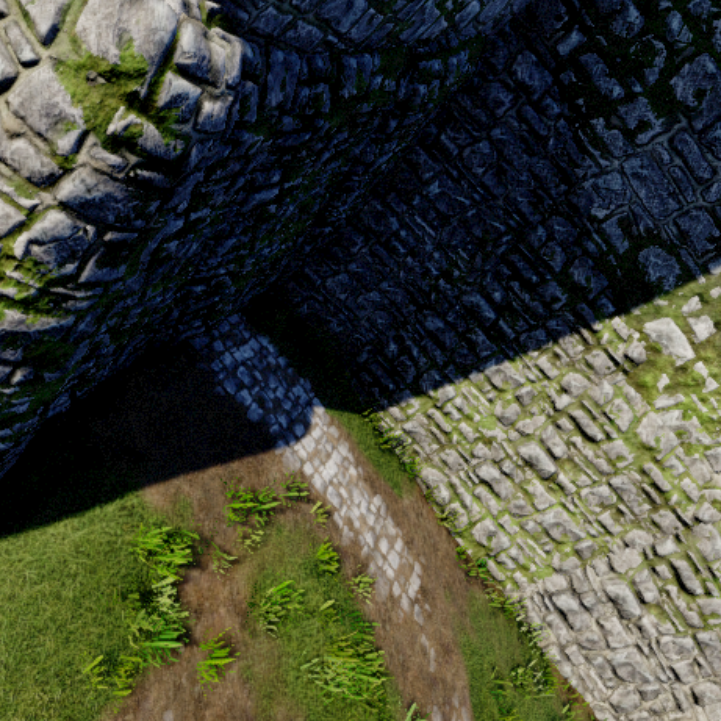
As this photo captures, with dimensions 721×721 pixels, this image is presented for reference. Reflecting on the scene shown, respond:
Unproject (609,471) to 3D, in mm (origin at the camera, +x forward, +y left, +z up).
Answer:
(11693, -5301, -2321)

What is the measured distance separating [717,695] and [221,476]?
13.0 metres

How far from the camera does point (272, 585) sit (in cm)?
779

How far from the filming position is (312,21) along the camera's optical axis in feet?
13.3

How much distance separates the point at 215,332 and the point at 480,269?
223 inches

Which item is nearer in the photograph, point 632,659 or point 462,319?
point 462,319

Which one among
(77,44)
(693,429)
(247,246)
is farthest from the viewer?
(693,429)

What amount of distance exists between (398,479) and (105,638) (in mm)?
6919

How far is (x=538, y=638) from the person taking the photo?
1296cm

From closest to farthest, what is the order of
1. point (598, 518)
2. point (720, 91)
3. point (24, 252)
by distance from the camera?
point (24, 252), point (720, 91), point (598, 518)

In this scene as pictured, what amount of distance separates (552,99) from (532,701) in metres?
12.3

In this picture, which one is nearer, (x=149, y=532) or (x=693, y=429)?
(x=149, y=532)

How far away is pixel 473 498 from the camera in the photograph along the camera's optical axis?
12368 millimetres

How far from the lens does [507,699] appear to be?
10.7 metres

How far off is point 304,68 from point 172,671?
697cm

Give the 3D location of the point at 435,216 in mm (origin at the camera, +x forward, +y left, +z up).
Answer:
(10429, -1531, 3053)

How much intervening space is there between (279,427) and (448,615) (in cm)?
517

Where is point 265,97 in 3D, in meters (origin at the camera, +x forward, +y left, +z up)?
(4.03, 0.82, 2.26)

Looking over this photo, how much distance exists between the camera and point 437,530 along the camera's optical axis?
11.9 meters

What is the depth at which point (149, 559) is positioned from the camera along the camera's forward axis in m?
6.41

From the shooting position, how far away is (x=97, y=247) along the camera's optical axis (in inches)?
128

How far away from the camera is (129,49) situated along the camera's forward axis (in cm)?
252

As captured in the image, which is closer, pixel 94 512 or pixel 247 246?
pixel 94 512
